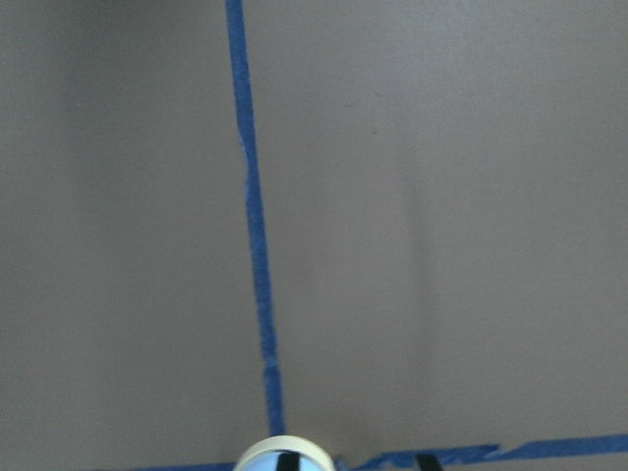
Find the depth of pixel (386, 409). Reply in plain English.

25.7 centimeters or so.

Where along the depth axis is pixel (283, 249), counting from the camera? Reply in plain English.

Estimated at 26.2 centimeters.

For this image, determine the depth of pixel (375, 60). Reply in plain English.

Roughly 26.0 centimeters from the viewpoint.

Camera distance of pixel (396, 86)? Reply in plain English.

Close to 25.9 centimeters.

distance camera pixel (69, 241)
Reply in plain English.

Estimated at 27.2 centimeters.

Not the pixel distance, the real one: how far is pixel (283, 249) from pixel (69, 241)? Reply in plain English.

Straight line: 12.9 centimeters.

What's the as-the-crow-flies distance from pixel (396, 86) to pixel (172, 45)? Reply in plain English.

Around 13.5 centimeters, point to point.

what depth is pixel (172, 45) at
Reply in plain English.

It's about 27.0 centimeters away.

